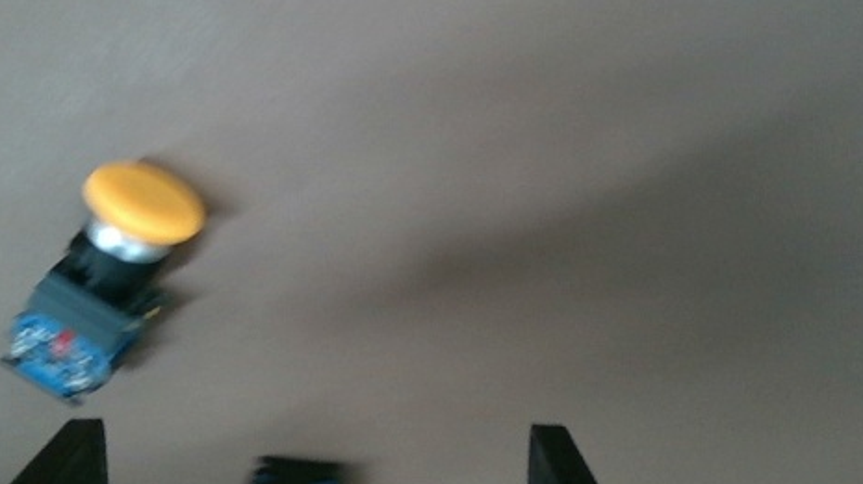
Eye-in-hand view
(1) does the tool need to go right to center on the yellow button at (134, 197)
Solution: no
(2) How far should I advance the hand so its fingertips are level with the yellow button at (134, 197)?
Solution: roughly 7.8 cm
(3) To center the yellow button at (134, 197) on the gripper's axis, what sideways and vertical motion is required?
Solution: 6.7 cm left, 4.4 cm up
